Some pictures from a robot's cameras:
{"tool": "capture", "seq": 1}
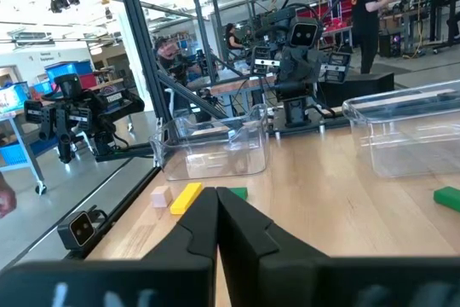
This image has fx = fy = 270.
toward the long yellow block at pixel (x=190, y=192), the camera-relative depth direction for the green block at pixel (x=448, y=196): farther
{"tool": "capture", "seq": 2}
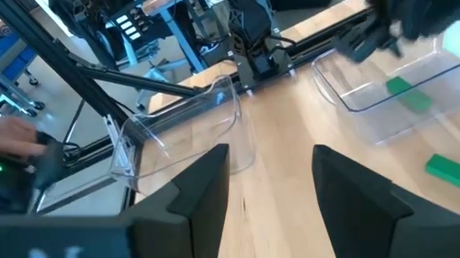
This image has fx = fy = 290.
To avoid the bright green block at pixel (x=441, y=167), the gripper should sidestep left.
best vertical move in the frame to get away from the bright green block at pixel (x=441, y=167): up
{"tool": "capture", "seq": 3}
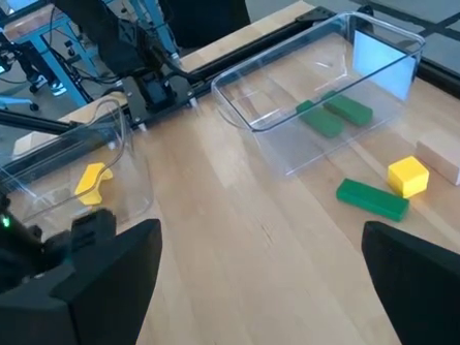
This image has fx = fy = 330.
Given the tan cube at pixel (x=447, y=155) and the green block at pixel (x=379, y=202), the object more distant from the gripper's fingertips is the tan cube.
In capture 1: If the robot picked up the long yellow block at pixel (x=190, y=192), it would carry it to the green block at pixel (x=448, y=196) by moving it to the right in the frame.
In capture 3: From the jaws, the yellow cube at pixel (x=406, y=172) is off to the right as seen in the photo.
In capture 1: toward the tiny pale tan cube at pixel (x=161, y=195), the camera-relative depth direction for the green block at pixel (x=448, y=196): farther
